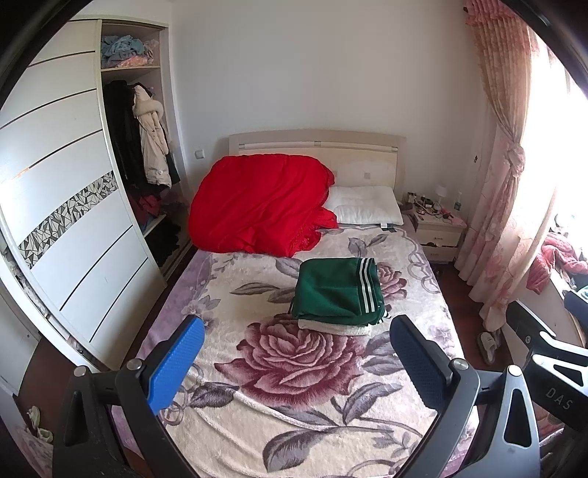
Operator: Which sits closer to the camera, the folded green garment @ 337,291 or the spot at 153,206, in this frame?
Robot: The folded green garment @ 337,291
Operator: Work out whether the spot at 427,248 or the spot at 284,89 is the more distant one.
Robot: The spot at 427,248
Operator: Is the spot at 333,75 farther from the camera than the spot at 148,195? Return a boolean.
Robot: False
